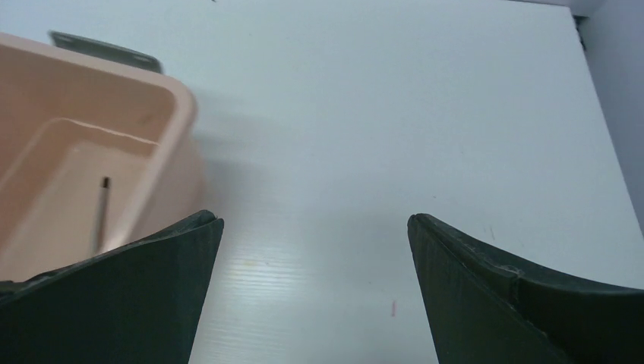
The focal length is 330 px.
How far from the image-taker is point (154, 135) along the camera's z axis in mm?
337

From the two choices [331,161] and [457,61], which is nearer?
[331,161]

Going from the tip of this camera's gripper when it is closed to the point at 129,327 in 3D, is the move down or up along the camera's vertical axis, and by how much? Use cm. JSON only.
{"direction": "down", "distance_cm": 1.8}

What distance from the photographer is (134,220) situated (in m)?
0.208

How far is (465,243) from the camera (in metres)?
0.101

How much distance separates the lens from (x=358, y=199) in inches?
15.13

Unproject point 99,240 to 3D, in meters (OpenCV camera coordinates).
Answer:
(-0.229, 0.063, 0.338)

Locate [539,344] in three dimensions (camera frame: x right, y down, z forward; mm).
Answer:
(43, 32, 64)

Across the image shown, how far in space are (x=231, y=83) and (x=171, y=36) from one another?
123mm

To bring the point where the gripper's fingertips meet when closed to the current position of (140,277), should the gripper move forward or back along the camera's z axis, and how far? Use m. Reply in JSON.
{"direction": "back", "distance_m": 0.066}

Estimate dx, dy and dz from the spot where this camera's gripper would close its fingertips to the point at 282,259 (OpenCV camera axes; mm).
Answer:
(-38, 67, 203)

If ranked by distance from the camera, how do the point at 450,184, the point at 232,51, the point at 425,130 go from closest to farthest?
the point at 450,184 < the point at 425,130 < the point at 232,51

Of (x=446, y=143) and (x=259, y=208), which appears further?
(x=446, y=143)

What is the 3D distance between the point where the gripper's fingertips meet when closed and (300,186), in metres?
0.239

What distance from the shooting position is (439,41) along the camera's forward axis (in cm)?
49.3

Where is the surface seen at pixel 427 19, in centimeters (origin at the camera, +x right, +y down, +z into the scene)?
(16.9, -25.3, 51.0)

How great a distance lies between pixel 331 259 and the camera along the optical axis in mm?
355

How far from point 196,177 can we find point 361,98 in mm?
239

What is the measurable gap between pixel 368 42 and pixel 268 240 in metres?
0.326

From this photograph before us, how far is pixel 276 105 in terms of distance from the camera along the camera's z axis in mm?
430

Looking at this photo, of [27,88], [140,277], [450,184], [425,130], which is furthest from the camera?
[425,130]

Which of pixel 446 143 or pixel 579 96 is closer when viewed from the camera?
pixel 446 143

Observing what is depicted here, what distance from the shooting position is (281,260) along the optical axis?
351mm

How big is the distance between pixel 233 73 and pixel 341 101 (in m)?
0.152

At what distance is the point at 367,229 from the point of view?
14.60 inches

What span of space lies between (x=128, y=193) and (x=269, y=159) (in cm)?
16.0

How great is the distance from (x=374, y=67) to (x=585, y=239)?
0.340 meters
